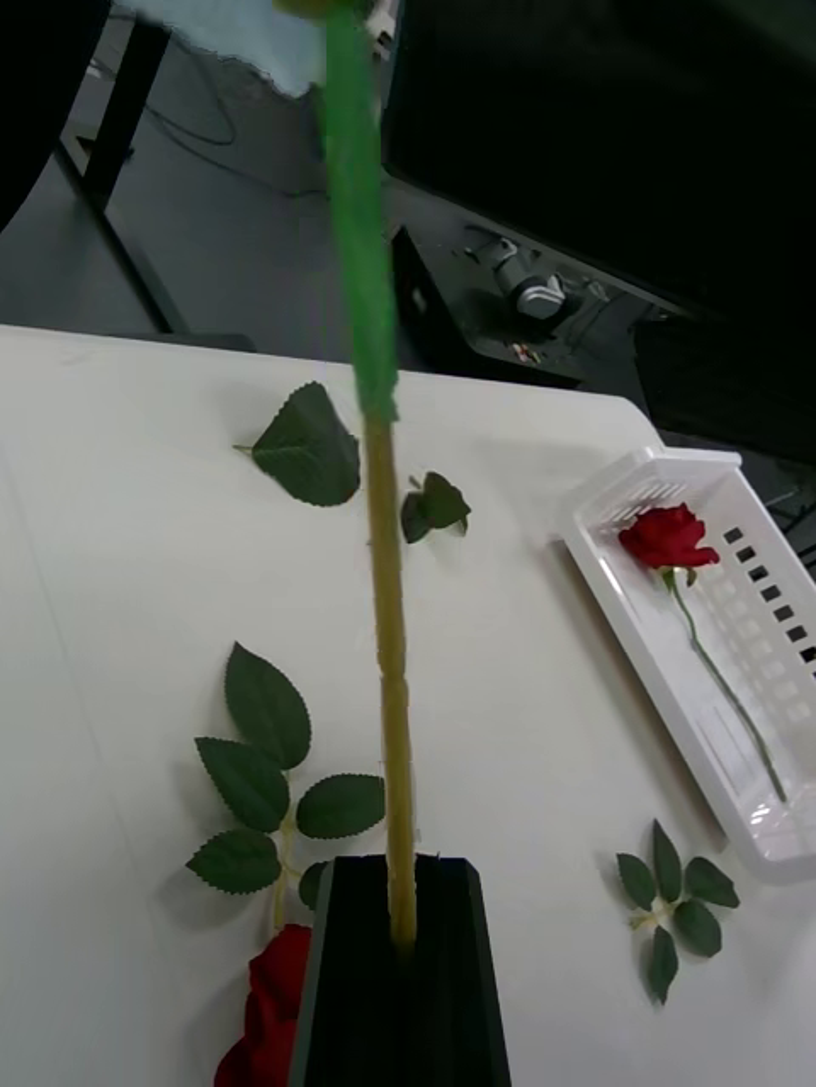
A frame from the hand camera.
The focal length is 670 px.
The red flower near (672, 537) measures 8 centimetres across.
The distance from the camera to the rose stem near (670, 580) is 73 centimetres.
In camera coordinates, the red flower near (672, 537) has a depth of 69 centimetres.
